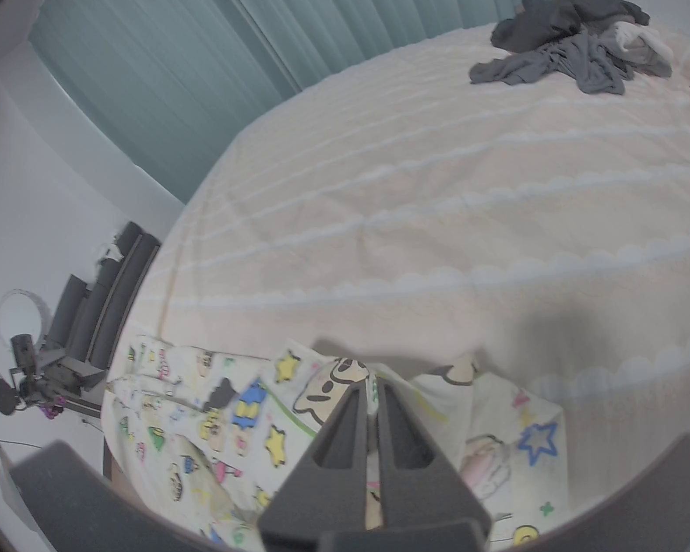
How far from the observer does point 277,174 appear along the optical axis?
41.2 cm

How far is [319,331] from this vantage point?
18.7cm

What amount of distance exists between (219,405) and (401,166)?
12.46 inches

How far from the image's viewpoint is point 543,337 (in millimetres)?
103

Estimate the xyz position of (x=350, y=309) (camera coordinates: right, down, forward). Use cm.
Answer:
(0.4, 2.7, 18.2)

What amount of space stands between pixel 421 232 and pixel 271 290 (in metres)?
0.167

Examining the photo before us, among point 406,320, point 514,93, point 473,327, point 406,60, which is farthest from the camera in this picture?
point 406,60

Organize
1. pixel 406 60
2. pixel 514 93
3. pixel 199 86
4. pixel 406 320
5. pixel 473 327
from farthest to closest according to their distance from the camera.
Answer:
pixel 199 86, pixel 406 60, pixel 514 93, pixel 406 320, pixel 473 327

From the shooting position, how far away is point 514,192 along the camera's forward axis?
0.153 meters

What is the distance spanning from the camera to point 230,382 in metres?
0.195

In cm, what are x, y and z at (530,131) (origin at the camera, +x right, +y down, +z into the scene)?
(20.0, -15.7, 16.9)

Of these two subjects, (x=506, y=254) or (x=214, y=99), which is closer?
(x=506, y=254)

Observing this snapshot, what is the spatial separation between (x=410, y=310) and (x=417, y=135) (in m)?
0.239

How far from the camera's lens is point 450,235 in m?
0.167

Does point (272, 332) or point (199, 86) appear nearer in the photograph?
point (272, 332)

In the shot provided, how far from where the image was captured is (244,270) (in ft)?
0.962

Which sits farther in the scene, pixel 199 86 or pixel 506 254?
pixel 199 86

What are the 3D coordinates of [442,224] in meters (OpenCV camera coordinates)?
(0.081, -0.042, 0.175)

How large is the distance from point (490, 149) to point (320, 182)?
0.223 metres

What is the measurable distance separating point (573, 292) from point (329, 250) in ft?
0.681

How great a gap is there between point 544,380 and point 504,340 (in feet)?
0.112

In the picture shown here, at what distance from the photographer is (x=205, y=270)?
0.362m

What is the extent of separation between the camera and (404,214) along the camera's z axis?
201 millimetres
